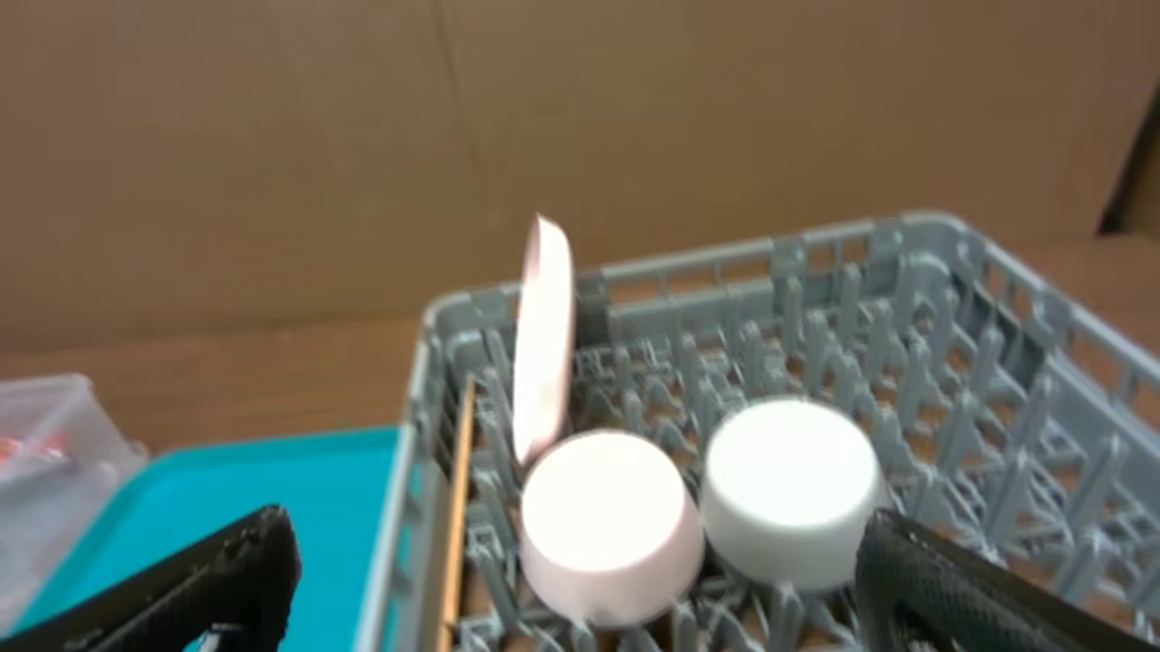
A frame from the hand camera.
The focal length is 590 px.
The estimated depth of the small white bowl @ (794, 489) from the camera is 32.7 centimeters.
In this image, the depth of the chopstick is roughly 46.4 centimeters.
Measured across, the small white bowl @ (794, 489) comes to 9.4 centimeters.
